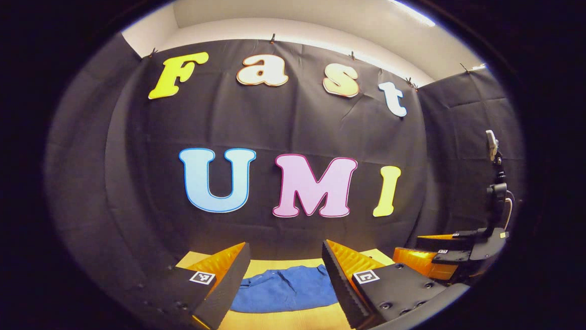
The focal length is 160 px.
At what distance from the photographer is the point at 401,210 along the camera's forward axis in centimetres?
83.2

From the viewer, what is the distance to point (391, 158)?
0.824 metres

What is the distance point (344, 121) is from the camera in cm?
76.4

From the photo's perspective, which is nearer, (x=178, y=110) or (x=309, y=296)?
(x=309, y=296)

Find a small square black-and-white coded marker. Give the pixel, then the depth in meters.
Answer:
[201, 277], 0.057 meters

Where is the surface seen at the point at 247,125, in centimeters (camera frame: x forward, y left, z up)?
(68.6, 20.0, 20.6)

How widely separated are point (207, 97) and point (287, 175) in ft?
1.911

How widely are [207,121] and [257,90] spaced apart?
0.940ft

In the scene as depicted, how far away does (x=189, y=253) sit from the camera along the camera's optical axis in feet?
2.167

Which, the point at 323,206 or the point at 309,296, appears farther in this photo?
the point at 323,206

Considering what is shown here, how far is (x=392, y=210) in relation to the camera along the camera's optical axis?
83.1cm

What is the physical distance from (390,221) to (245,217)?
0.878 m

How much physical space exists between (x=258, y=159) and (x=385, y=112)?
0.793 m

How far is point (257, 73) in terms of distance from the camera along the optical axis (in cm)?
67.0

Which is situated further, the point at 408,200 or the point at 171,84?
the point at 408,200

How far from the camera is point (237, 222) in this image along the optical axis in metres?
0.704

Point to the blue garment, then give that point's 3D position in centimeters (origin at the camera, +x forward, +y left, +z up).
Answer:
[285,288], at (50.1, 2.3, -60.5)

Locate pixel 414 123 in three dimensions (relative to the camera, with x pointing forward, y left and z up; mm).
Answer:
(833, -821, 334)

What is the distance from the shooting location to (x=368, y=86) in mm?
779
